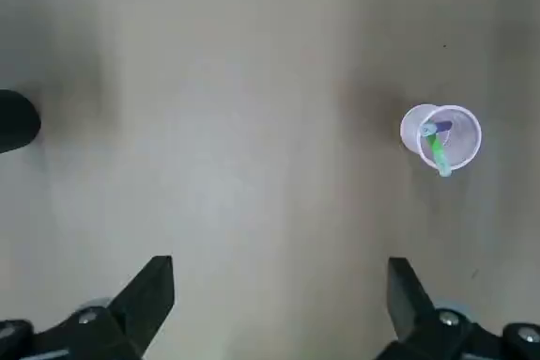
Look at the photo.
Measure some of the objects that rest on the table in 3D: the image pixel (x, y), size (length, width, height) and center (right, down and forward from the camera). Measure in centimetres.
1. white plastic cup: [461, 144]; [9.7, 8.6, 9.3]; [24.9, -7.0, 52.5] cm

